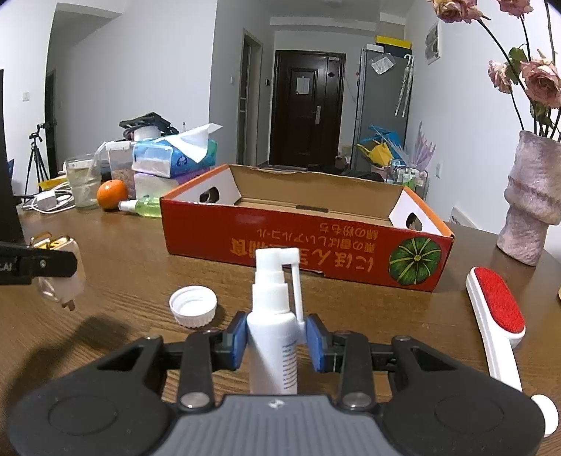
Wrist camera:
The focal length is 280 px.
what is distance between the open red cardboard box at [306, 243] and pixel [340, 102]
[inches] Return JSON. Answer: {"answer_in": 178.8}
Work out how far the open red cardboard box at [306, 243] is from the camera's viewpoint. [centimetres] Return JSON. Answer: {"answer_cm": 27.8}
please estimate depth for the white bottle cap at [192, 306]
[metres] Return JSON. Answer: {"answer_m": 0.217}
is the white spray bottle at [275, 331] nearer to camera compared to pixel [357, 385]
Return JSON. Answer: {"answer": false}
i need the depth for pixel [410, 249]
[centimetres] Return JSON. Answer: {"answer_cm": 25.9}
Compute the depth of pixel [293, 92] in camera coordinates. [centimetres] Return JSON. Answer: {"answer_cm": 427.2}
